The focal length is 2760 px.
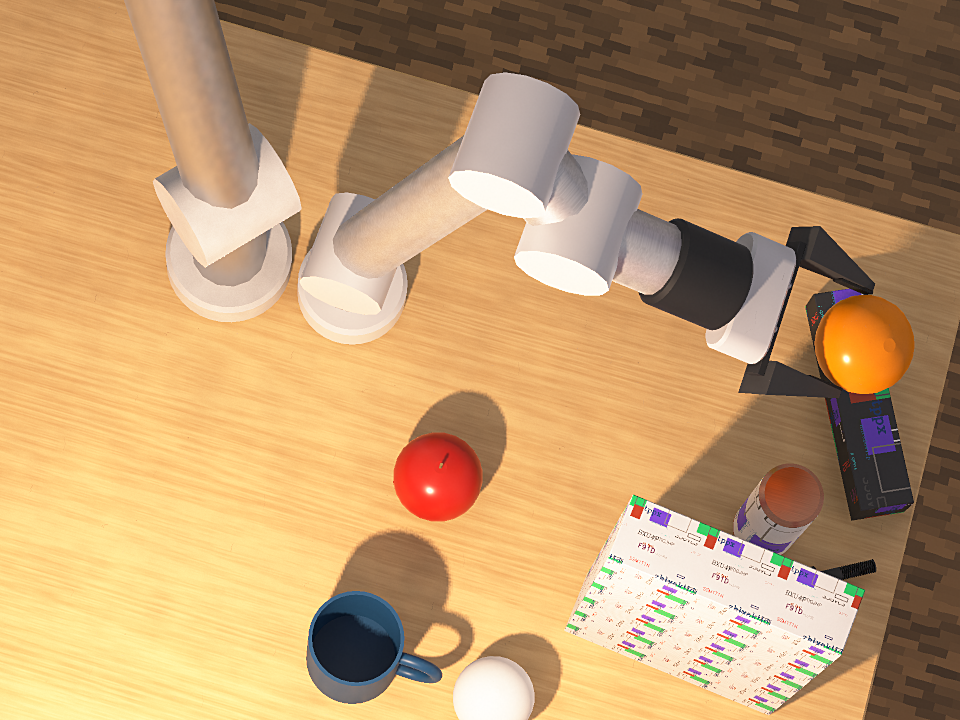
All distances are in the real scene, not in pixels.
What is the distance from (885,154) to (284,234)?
1.268 m

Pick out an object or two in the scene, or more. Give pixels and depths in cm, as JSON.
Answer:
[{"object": "mug", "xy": [360, 649], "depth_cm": 228.2}, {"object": "ball", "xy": [493, 691], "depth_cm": 221.8}]

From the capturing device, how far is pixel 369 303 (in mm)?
2245

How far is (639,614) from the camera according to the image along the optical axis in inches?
84.38

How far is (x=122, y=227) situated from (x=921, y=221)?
132.9cm

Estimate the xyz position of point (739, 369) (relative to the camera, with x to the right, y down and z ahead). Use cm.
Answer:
(22.4, 0.8, 237.8)

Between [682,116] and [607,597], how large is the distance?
136.8 cm

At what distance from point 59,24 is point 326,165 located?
0.874 ft

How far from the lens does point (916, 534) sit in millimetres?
3281

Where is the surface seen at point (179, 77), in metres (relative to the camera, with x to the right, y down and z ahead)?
(-0.218, -0.205, 2.004)

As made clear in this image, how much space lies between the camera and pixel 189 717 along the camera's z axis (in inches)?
88.98

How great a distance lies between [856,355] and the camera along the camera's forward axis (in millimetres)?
2021

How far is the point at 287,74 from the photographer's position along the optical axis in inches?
95.27

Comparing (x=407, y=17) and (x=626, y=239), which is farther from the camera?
(x=407, y=17)

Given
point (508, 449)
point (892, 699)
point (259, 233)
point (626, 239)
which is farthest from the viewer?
point (892, 699)

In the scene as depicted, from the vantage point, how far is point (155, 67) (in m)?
2.001

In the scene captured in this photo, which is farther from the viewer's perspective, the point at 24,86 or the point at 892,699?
the point at 892,699

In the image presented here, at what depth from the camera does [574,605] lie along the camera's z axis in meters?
2.307
